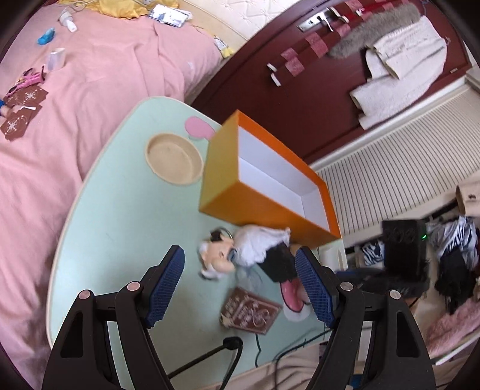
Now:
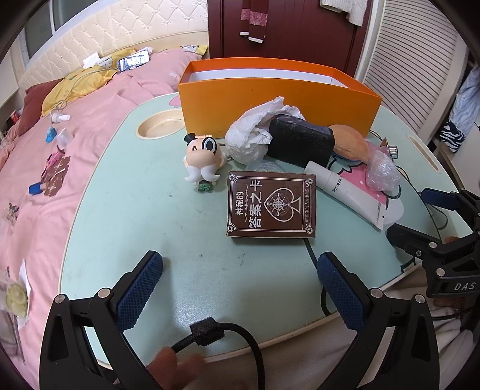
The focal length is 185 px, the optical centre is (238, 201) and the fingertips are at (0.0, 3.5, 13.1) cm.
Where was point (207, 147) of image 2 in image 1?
[231, 259]
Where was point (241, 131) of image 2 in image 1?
[253, 249]
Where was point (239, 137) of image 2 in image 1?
[250, 254]
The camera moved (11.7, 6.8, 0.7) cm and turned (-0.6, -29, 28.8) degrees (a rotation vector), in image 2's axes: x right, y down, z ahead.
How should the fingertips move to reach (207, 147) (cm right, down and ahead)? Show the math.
In image 1: (231, 259)
Lens distortion: small
With the camera's turn undone = (231, 259) rotated by (0.6, 29, -28.8) degrees = (362, 236)
Parallax in x = 362 − 207 = 155 px
Pixels from centre = 362 − 238 = 124 px
Depth = (focal length × move right − pixels from centre × move ahead) ÷ parallax = (185 × 11.7 − 124 × 0.7) ÷ 155 = (2164.5 − 86.8) ÷ 155 = 2077.7 ÷ 155 = 13.4 cm
Right of the camera ≈ -2.3 cm
Down from the camera ≈ -4.1 cm
From the fingertips = (right, down, depth) − fingertips = (-2.3, -4.1, 13.4) − (0.0, 3.5, 13.1) = (-2.3, -7.6, 0.3) cm
Between the fingers? no
